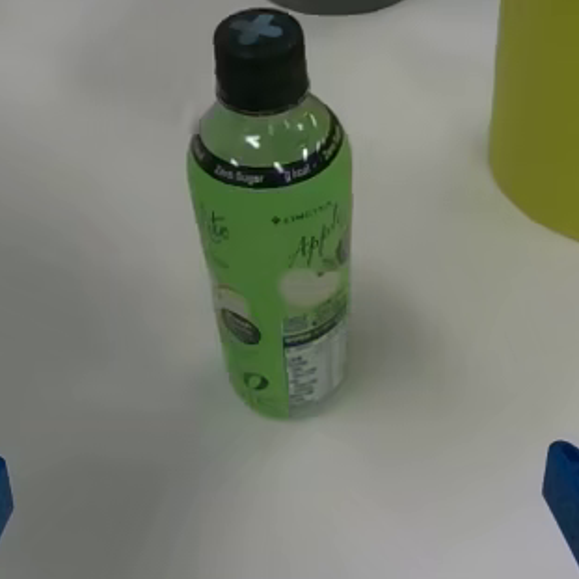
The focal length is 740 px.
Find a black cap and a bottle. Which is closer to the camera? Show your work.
Black cap: at (255, 60), depth ~ 23.0 cm
Bottle: at (269, 185), depth ~ 25.3 cm
Compare the depths: 23.0 < 25.3
Closer: black cap
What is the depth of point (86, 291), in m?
0.436
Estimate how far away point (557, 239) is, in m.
0.443
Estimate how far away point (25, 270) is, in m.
0.447
